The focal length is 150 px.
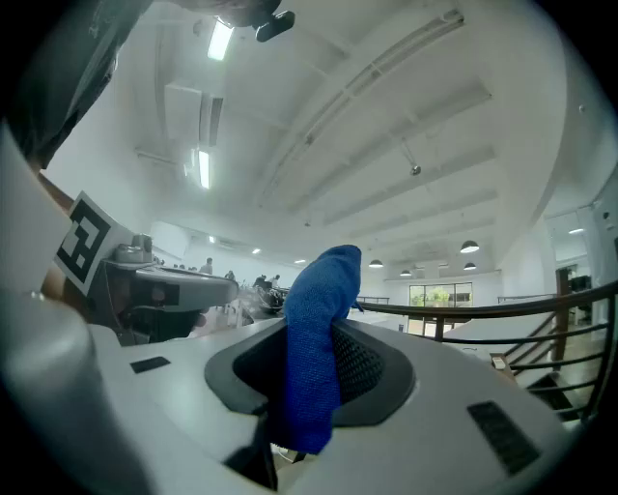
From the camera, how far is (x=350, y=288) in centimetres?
11.7

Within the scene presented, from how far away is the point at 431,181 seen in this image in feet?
8.228

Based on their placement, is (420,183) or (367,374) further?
(420,183)

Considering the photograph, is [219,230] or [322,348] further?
[219,230]

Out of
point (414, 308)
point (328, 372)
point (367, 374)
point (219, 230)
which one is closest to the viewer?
point (367, 374)

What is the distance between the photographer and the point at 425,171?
94.04 inches

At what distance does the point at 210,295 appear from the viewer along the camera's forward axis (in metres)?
0.126

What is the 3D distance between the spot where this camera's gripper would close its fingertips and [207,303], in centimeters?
9.7

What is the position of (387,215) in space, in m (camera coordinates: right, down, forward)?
(2.262, -0.923, 3.924)

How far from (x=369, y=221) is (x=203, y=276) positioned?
477.1 centimetres

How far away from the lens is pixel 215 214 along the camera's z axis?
357.4 centimetres

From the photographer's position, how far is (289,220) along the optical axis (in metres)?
4.727

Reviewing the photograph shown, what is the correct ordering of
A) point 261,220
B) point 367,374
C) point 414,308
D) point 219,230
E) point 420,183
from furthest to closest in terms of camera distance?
point 261,220 > point 219,230 > point 420,183 > point 414,308 > point 367,374

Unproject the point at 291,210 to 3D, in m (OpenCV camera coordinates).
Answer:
(-0.598, -1.151, 4.508)

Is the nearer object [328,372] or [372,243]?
[328,372]

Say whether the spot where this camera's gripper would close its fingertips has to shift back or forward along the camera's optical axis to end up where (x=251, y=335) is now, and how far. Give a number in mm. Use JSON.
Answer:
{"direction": "back", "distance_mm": 36}

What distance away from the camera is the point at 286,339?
0.091 metres

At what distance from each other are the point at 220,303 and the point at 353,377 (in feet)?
0.458

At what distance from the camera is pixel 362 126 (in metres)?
1.891

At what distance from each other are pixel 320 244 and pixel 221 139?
4182 millimetres

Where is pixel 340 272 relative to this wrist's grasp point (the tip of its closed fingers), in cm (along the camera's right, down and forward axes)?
(3.3, -3.2, 1.4)

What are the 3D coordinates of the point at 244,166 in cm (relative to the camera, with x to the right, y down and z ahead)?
(-138.7, -169.9, 273.0)

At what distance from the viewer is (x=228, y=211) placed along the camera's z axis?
3762mm

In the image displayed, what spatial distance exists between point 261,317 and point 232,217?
133.09 inches

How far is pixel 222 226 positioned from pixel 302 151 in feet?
9.524

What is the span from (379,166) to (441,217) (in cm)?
252.9

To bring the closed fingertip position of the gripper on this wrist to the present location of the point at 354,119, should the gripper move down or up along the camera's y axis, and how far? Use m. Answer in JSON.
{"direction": "up", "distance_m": 2.034}
